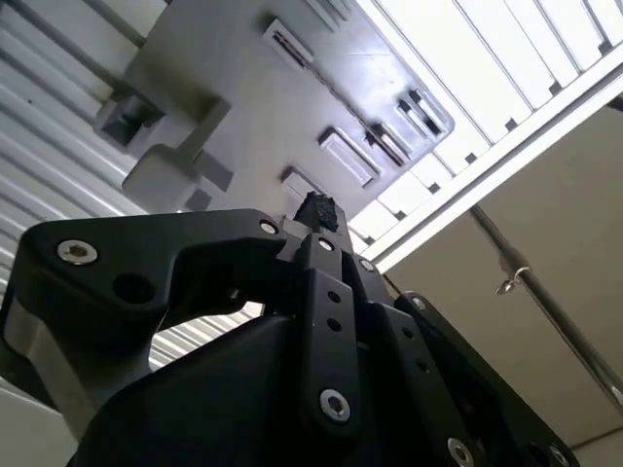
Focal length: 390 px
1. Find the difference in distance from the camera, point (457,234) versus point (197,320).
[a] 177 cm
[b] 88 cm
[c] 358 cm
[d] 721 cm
b
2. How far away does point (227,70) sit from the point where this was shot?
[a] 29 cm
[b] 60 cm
a
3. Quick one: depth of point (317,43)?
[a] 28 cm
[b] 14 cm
a
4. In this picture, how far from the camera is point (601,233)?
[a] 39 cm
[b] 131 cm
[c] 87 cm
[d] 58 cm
b
